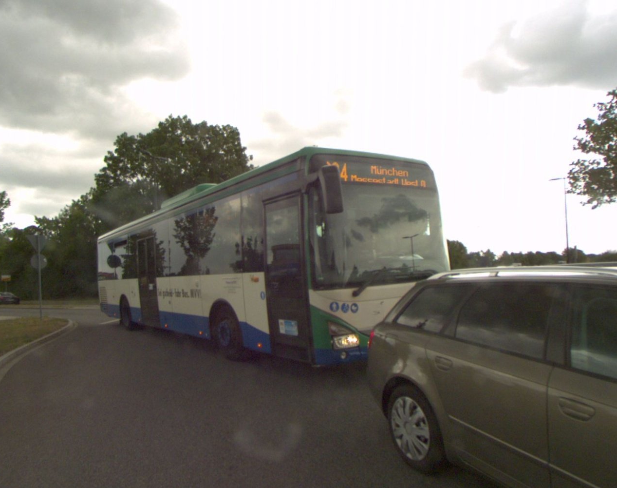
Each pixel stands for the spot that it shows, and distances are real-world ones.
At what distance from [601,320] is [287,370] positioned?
4114 mm

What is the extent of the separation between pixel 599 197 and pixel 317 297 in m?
15.9

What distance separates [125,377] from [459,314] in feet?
18.9

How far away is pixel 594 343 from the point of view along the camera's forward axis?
247 centimetres

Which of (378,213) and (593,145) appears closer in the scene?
(378,213)

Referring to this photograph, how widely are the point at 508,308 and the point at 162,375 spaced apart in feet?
18.8

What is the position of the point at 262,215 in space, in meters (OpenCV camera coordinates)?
(-0.69, -0.38, 6.15)

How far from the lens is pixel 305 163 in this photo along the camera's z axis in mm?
5570

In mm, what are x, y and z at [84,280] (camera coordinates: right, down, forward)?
(-23717, 3742, 43526)

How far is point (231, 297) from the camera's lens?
6733 millimetres

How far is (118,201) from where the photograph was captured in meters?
34.8

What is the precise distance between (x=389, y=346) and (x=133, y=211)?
33.9 meters

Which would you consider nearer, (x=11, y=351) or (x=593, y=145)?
(x=11, y=351)

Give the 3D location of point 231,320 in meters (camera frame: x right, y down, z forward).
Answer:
(-1.29, 1.23, 6.96)

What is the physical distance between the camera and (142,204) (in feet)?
131

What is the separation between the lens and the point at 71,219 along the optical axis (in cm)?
5047

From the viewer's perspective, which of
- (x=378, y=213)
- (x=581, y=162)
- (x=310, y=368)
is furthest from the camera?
(x=581, y=162)

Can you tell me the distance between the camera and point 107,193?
1403 inches

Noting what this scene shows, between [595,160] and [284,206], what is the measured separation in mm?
15952

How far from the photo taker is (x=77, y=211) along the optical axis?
167 feet

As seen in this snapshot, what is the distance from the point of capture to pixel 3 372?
749cm

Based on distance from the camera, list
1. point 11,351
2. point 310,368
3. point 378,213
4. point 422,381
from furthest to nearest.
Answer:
point 11,351 > point 378,213 > point 310,368 > point 422,381
